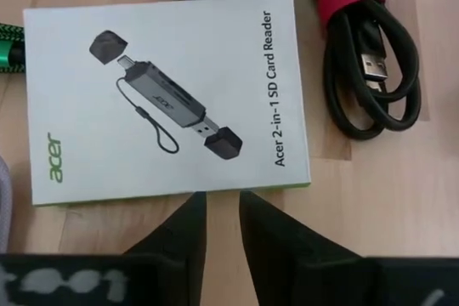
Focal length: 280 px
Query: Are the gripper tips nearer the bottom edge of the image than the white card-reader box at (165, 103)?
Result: Yes.
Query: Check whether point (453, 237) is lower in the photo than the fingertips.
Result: Yes.
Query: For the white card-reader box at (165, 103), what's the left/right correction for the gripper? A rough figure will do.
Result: Close to 0.02 metres to the left.
